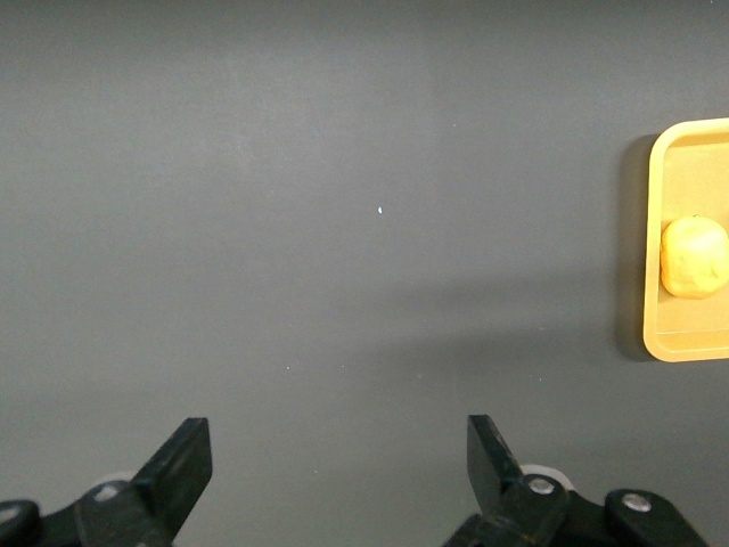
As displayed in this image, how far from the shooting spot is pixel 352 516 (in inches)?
22.65

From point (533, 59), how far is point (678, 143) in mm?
178

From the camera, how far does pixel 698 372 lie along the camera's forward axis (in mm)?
532

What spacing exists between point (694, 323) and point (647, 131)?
0.755 ft

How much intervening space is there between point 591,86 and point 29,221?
2.127 feet

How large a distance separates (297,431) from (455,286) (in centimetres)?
26.5

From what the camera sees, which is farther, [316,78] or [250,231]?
[250,231]

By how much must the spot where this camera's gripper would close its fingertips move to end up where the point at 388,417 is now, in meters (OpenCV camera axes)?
(0.036, 0.111, 0.383)

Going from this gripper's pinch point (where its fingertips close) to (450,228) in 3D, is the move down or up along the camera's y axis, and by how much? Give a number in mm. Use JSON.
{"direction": "up", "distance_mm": 119}

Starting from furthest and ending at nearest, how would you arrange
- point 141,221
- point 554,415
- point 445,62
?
point 554,415, point 141,221, point 445,62

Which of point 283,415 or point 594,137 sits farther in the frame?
point 283,415

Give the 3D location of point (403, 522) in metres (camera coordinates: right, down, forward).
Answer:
(0.047, 0.320, 0.576)

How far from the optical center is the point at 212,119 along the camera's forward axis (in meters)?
0.48

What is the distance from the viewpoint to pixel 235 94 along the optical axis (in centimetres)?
47.6

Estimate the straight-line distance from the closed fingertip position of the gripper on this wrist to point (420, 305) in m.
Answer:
0.36

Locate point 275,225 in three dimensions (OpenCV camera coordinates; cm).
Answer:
(-10.6, -6.1, 50.3)

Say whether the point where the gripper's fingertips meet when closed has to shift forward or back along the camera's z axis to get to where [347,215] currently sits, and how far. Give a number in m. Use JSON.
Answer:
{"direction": "forward", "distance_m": 0.336}

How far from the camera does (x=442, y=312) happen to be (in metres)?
0.52

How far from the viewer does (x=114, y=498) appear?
0.10 m

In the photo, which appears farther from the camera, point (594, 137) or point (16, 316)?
point (16, 316)

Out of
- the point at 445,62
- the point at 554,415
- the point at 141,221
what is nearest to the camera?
the point at 445,62

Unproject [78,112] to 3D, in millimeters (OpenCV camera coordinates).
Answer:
(-319, -183, 481)

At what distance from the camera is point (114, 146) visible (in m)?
0.49

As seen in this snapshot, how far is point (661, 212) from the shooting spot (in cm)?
49.1

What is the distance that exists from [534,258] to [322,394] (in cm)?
30.0

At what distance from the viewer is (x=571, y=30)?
0.46 m

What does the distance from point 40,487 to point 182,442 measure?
0.62 meters
